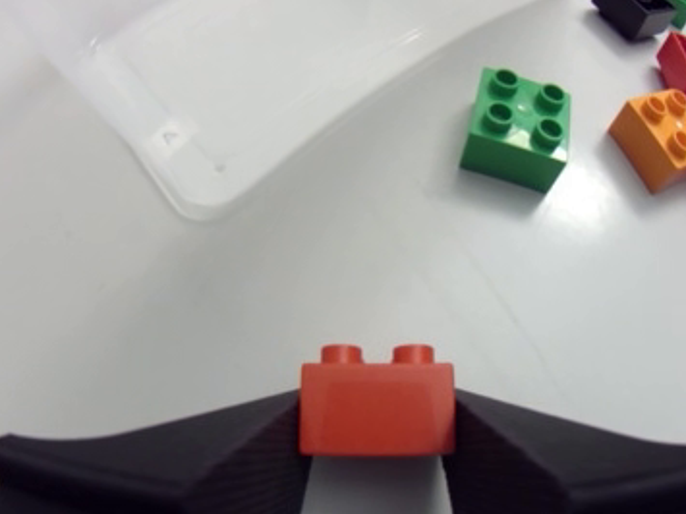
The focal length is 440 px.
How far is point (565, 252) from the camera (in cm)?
12.9
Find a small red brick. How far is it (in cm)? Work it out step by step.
Location: (377, 400)
Opposite edges: (300, 399), (455, 399)
Apparent span = 455 - 300 = 155 px
True span ≈ 3.1 cm
Distance = focal length * true span / apparent span = 440 * 3.1 / 155 = 8.8 cm
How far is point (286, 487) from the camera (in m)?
0.08
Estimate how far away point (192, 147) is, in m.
0.14
